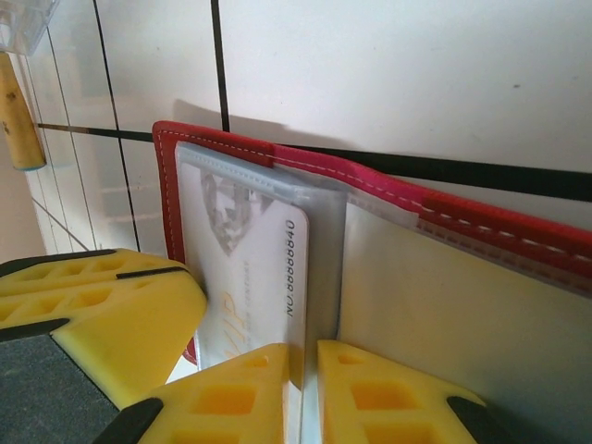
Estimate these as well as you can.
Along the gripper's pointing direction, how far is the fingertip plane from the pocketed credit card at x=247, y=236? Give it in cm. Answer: 1.5
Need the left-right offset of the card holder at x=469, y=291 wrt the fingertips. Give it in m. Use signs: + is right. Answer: 0.029
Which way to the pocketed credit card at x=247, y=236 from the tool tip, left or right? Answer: left
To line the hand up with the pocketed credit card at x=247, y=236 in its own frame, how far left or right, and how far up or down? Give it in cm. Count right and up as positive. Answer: (-1.5, 2.8)
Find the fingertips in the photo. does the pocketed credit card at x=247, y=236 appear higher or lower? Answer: higher
